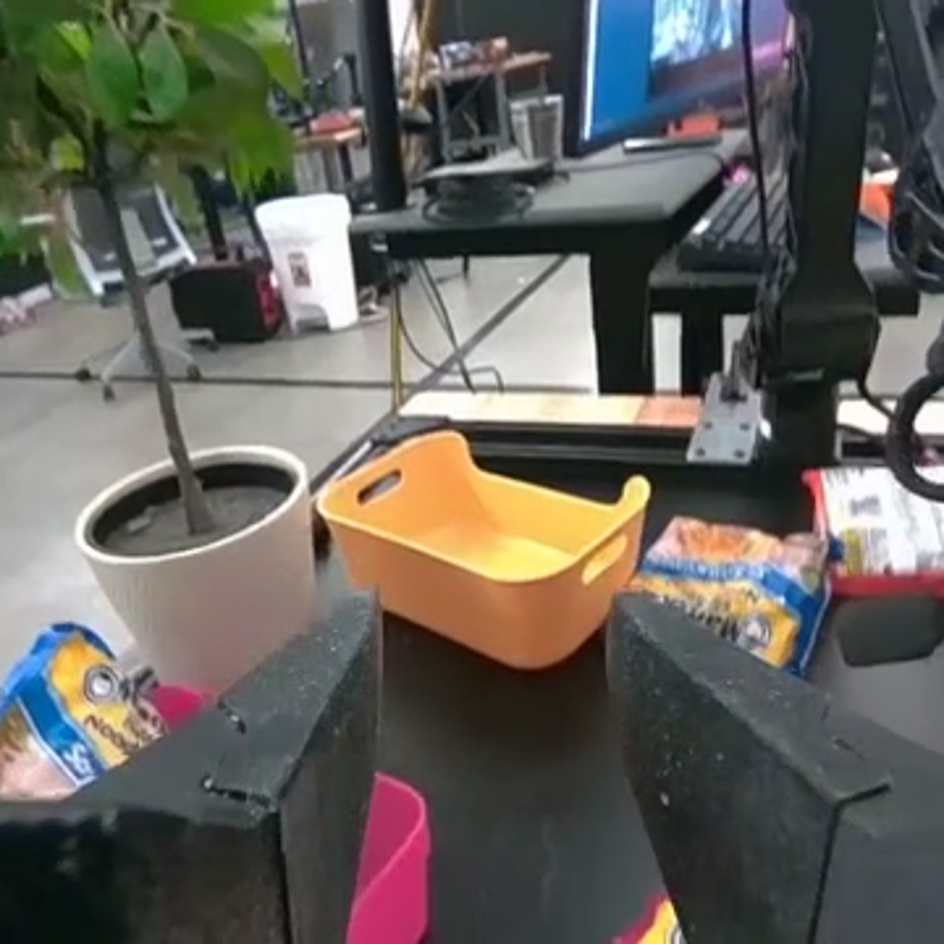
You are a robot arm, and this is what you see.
In the hand cam, gripper up or down to aim squarely at the pink bin near (392, 892)? Format: JSON -> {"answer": "down"}
Say whether the arm needs to shift left or right to align with the pink bin near (392, 892). Format: JSON -> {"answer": "left"}
Looking at the gripper, is the blue-yellow noodle packet near (72, 719) off to its left or its right? Format: JSON -> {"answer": "left"}
How far would the fingers have to move in a straight line to touch the orange bin near (478, 586) (metres)? Format: JSON -> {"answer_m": 0.385}
How far ahead of your fingertips is the blue-yellow noodle packet near (72, 719), counting only the way the gripper faces (metres)? Format: JSON -> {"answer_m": 0.235}
Tell me whether the jaws would still fall short of the pink bin near (392, 892) once pushed 0.1m along their axis. Format: JSON -> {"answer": true}
